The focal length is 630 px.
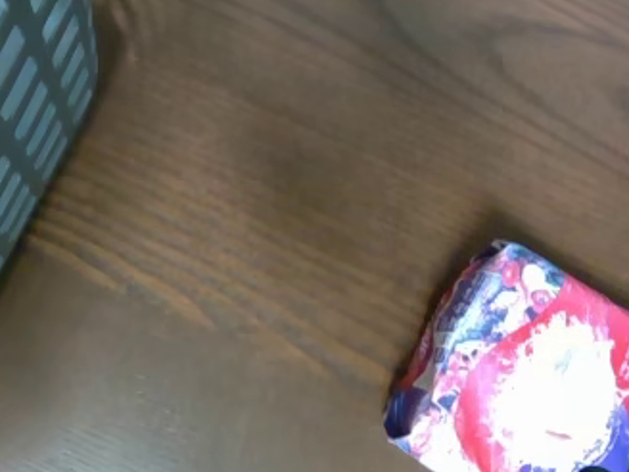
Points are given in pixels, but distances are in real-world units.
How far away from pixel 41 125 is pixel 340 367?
21.8cm

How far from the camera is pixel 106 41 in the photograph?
402 millimetres

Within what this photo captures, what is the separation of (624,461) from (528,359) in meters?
0.074

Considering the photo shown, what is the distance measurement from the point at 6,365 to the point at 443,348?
0.822ft

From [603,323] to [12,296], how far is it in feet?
1.106

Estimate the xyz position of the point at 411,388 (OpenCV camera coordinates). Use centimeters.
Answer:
(5.3, 8.5, 34.9)

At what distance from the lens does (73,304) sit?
0.361m

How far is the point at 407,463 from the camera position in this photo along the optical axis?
0.373 meters

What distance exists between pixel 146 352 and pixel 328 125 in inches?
7.29

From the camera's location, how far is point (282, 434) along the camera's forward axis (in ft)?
1.197

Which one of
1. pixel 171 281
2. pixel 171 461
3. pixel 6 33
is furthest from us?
pixel 171 281

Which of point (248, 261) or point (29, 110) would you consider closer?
point (29, 110)

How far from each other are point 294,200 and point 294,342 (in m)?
0.090

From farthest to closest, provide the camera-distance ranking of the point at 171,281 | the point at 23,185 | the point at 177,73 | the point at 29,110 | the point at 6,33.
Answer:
1. the point at 177,73
2. the point at 171,281
3. the point at 23,185
4. the point at 29,110
5. the point at 6,33

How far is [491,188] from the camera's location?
16.61 inches

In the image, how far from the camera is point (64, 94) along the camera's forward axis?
32.6 cm

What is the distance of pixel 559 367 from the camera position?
1.094 ft

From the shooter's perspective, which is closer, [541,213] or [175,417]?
[175,417]

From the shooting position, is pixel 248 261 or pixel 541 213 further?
pixel 541 213

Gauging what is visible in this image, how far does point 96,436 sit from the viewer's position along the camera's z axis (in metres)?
0.347

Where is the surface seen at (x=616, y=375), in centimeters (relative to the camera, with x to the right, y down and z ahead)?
(16.0, 7.5, 34.0)

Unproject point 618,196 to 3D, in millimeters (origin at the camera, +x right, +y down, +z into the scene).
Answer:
(202, -25, 436)

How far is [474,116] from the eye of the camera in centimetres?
43.2
